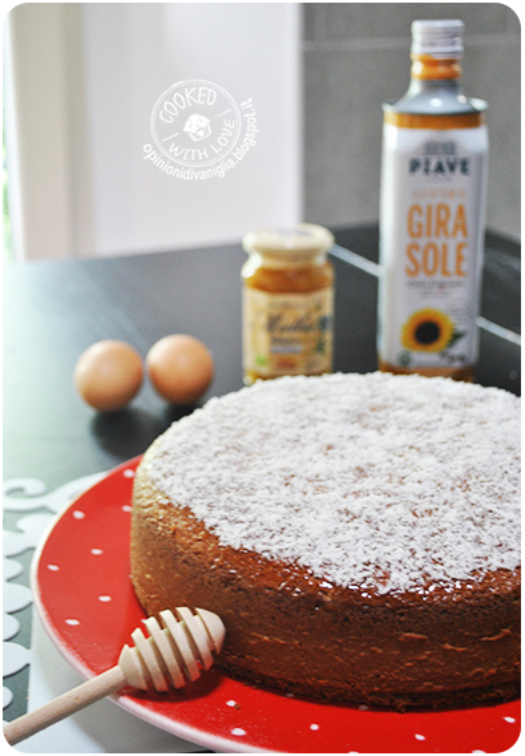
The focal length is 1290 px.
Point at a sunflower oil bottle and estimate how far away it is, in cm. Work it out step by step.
Position in the image: (433, 214)
Endpoints: (428, 374), (439, 23)
Size in pixels = √((439 − 428)² + (374 − 23)²) = 351 px
Actual size ≈ 26.1 cm
Distance = focal length × actual size ÷ size in pixels = 1290 × 26.1 ÷ 351 = 95.9 cm
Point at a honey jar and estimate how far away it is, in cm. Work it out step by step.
Position in the image: (287, 302)
Endpoints: (285, 374), (293, 227)
Size in pixels = √((293 − 285)² + (374 − 227)²) = 147 px
Actual size ≈ 11.2 cm
Distance = focal length × actual size ÷ size in pixels = 1290 × 11.2 ÷ 147 = 98.3 cm
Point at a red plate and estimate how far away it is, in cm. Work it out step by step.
Position in the image: (215, 698)
Endpoints: (36, 566), (519, 750)
Size in pixels = √((519 − 36)² + (750 − 566)²) = 517 px
Actual size ≈ 25.7 cm
Distance = focal length × actual size ÷ size in pixels = 1290 × 25.7 ÷ 517 = 64.1 cm
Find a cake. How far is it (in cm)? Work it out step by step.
Position in the image: (346, 537)
Endpoints: (136, 481), (519, 582)
Size in pixels = √((519 − 136)² + (582 − 481)²) = 396 px
Actual size ≈ 20.6 cm
Distance = focal length × actual size ÷ size in pixels = 1290 × 20.6 ÷ 396 = 67.1 cm
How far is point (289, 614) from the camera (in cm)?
64.5
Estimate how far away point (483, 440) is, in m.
0.75
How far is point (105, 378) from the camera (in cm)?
97.0
